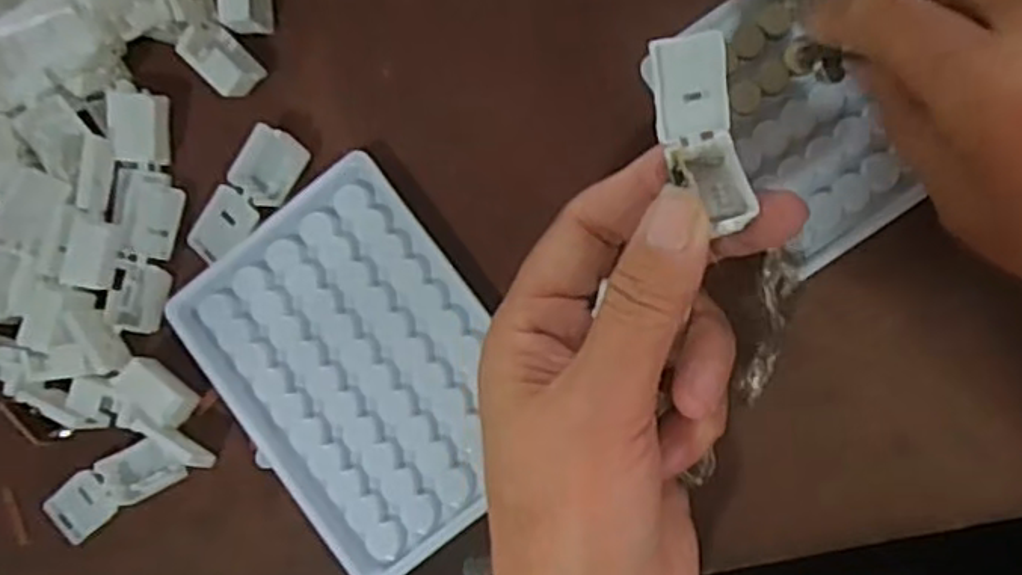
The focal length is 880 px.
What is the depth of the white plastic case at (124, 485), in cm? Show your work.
Edges: (53, 526), (170, 453)
Physical size ≈ 5.1 cm
Size in pixels = sqrt((170 - 53)^2 + (526 - 453)^2) = 138 px
Depth = focal length * physical size / size in pixels = 880 * 5.1 / 138 = 32.5 cm
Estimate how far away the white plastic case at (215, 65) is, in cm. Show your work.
Edges: (186, 26), (252, 92)
Physical size ≈ 3.4 cm
Size in pixels = sqrt((252 - 186)^2 + (92 - 26)^2) = 93 px
Depth = focal length * physical size / size in pixels = 880 * 3.4 / 93 = 32.2 cm
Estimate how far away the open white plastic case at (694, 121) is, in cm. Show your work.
Edges: (680, 35), (721, 239)
Physical size ≈ 5.6 cm
Size in pixels = sqrt((721 - 680)^2 + (239 - 35)^2) = 208 px
Depth = focal length * physical size / size in pixels = 880 * 5.6 / 208 = 23.7 cm
